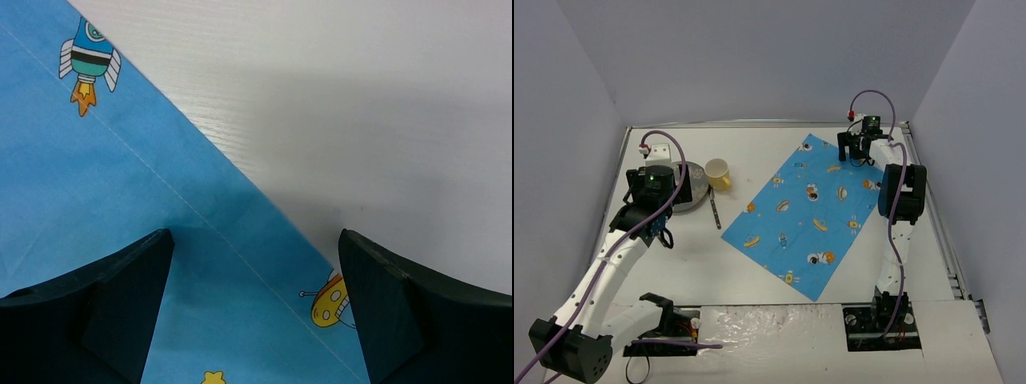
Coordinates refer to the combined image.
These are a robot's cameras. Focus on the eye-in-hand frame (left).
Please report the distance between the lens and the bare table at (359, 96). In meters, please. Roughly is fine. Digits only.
0.14
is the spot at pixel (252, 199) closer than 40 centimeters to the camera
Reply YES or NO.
YES
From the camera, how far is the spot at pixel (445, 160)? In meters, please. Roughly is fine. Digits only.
0.14
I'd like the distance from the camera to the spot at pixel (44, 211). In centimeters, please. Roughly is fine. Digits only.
15
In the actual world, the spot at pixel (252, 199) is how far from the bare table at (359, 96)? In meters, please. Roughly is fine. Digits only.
0.07
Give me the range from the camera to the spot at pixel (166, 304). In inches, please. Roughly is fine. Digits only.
6
